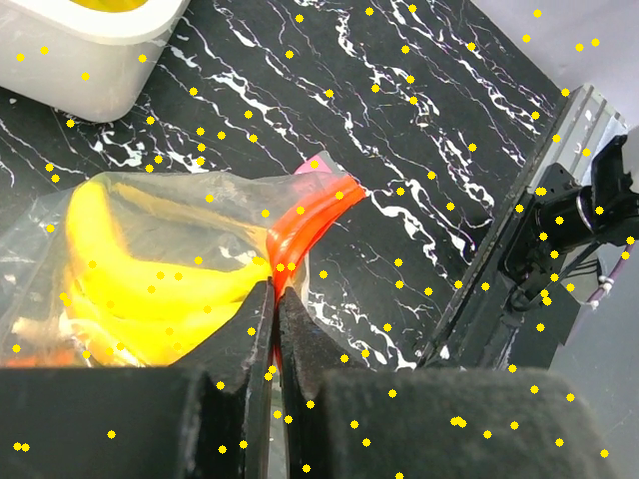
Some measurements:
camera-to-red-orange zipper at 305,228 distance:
149 mm
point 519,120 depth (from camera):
599 mm
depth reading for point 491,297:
480 mm
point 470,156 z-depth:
534 mm
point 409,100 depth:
518 mm
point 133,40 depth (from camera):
231 mm
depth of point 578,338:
518 mm
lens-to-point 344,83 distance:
482 mm
